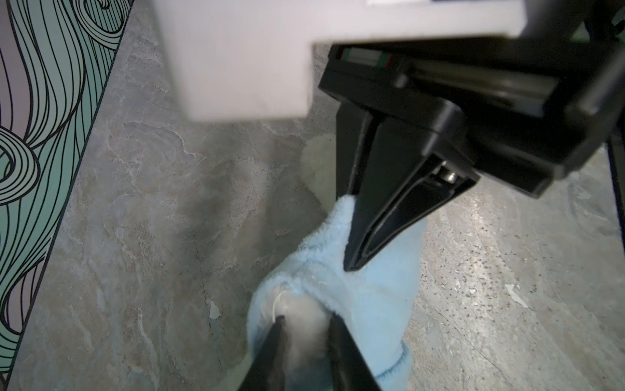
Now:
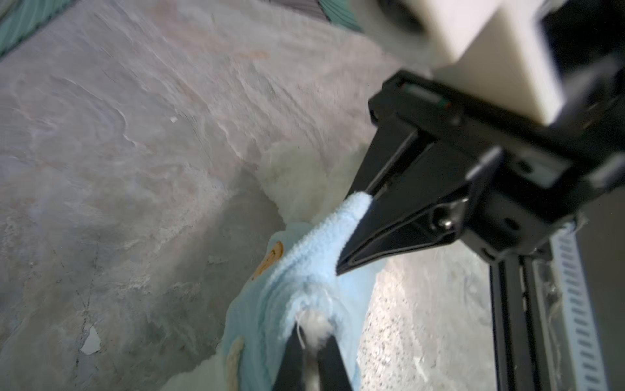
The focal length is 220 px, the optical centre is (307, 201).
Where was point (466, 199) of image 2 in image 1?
moved
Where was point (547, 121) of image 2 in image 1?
moved
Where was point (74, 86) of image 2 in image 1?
[140, 125]
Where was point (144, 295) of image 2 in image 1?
[237, 272]
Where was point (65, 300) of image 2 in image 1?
[189, 285]
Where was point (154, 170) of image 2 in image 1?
[213, 171]
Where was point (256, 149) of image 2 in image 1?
[289, 122]
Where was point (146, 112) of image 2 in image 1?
[192, 124]
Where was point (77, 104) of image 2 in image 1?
[147, 138]
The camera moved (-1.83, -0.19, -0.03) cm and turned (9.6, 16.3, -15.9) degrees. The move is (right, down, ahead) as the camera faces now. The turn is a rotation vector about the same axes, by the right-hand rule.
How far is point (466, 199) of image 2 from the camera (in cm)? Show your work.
Match in image 1: it moved, so can't triangulate
Estimated depth ~ 9.6 cm
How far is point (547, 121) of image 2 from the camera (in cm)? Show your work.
Match in image 1: it moved, so can't triangulate
Estimated depth ~ 8.1 cm
